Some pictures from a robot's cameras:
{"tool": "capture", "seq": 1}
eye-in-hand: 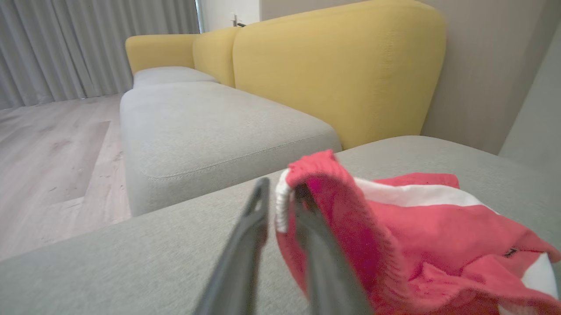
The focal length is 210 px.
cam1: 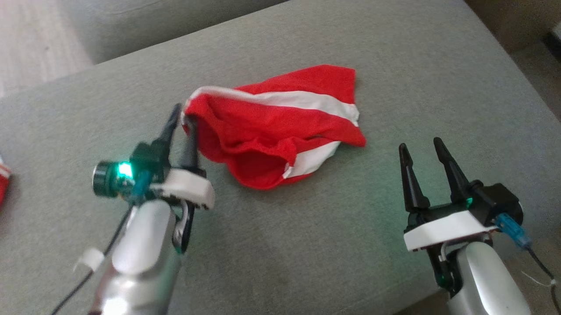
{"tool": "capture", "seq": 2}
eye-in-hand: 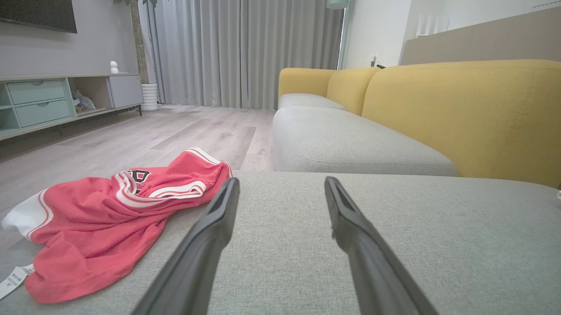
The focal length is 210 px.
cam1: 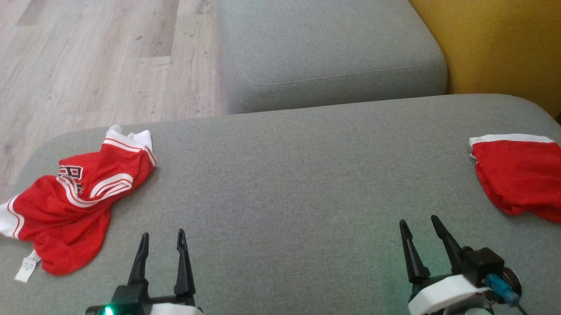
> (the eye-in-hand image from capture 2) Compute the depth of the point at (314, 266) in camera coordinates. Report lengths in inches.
8.9 in
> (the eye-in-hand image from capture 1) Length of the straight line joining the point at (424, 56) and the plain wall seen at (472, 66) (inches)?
6.8 in
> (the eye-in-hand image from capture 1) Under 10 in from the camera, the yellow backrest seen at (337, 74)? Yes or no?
no
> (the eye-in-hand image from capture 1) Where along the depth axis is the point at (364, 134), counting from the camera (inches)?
25.6 in
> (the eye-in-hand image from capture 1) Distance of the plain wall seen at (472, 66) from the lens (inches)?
24.0 in
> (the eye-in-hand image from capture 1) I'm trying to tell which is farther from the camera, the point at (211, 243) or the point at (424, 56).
the point at (424, 56)
